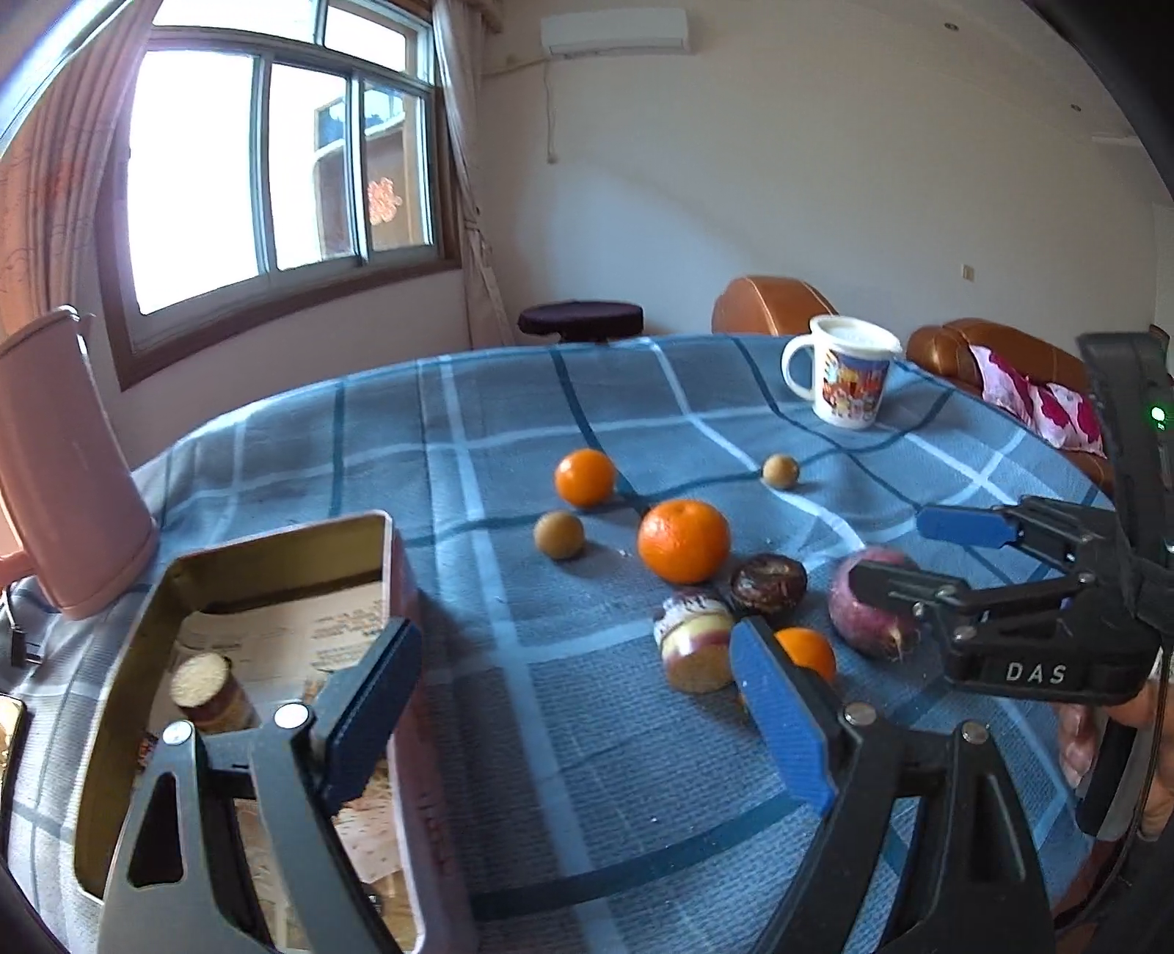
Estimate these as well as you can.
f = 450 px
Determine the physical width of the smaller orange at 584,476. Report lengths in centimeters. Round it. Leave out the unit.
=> 4
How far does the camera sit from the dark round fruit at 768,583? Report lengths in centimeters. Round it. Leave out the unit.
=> 19
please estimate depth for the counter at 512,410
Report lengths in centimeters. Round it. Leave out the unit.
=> 37
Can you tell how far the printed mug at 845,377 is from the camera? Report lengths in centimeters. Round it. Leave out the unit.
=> 36
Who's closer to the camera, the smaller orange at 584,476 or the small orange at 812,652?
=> small orange
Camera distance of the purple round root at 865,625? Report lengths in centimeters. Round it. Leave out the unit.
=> 16
